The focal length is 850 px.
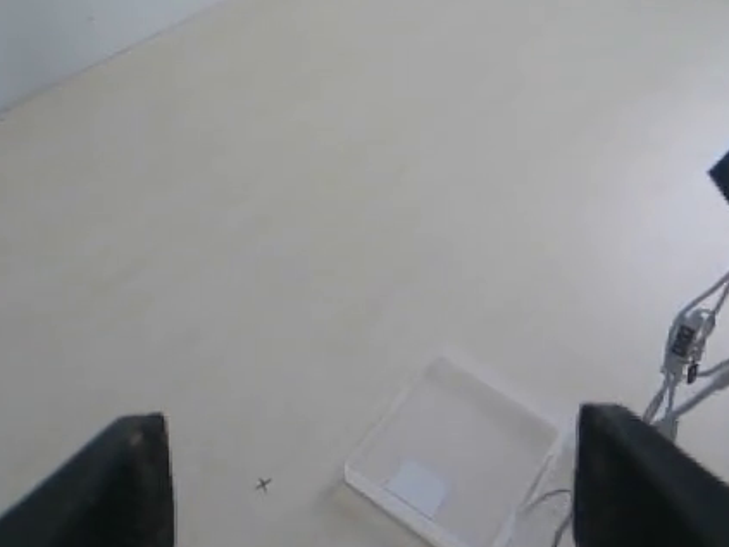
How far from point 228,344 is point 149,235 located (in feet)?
0.374

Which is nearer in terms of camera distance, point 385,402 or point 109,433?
point 109,433

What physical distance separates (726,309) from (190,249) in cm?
37.4

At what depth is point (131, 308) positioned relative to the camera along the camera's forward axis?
0.565 metres

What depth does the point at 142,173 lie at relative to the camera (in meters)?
0.649

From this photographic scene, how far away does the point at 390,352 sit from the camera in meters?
0.550

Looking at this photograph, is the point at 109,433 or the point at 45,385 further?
the point at 45,385

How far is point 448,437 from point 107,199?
309 millimetres

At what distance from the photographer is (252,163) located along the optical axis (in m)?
0.661

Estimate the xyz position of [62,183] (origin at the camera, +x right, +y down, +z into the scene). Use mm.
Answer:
(-226, -67, 637)

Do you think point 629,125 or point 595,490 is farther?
point 629,125

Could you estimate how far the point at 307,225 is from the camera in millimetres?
620

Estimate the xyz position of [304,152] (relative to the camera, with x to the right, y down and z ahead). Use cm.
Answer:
(-4.8, -9.6, 67.1)

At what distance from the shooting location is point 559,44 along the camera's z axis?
786 mm

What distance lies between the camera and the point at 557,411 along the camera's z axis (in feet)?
1.731

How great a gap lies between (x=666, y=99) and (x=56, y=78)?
521 mm

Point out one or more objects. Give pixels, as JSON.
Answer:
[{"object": "clear case", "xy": [478, 406]}]

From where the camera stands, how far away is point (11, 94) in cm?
68.3
